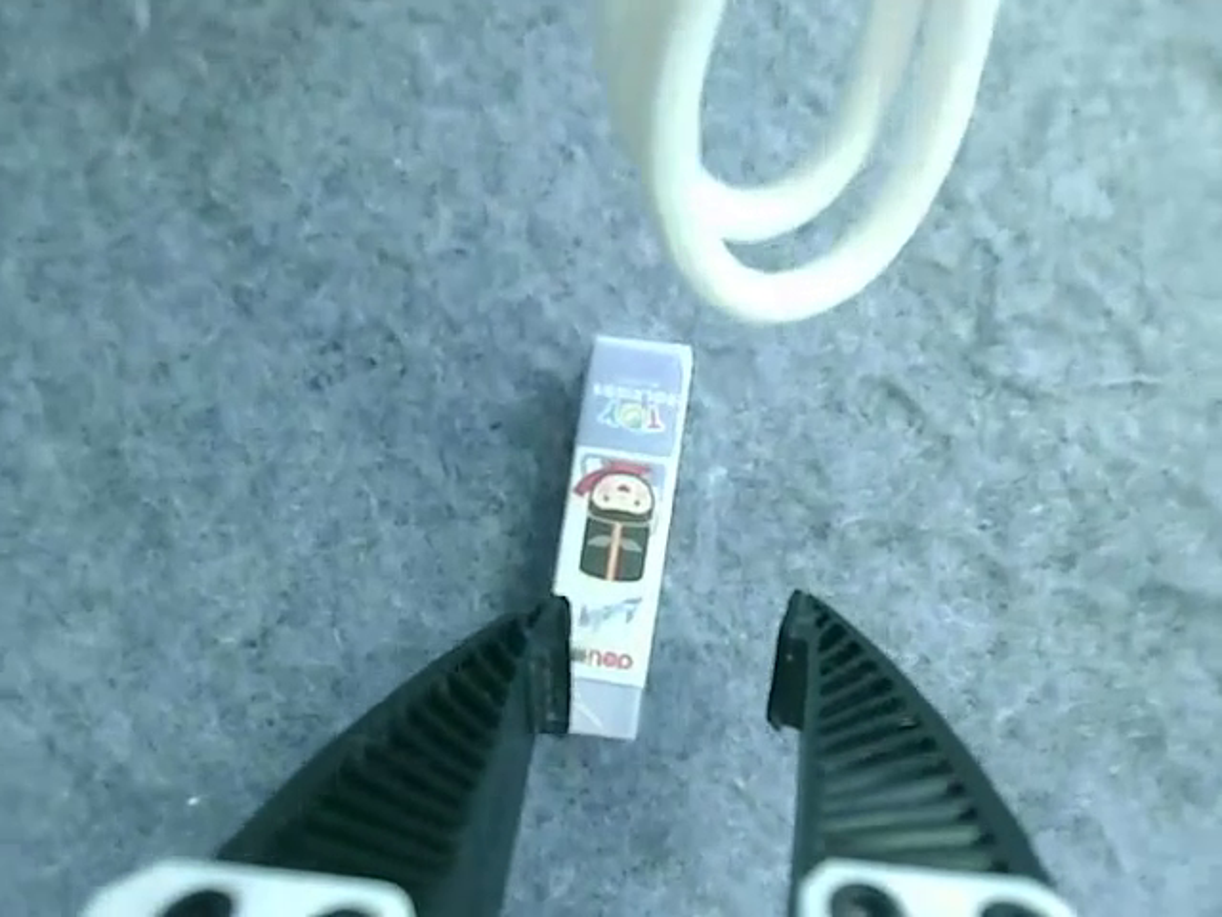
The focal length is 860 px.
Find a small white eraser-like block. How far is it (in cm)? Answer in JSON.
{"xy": [638, 381], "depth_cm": 13.1}
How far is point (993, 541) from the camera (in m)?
0.146
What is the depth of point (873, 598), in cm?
14.4
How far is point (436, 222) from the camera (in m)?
0.146
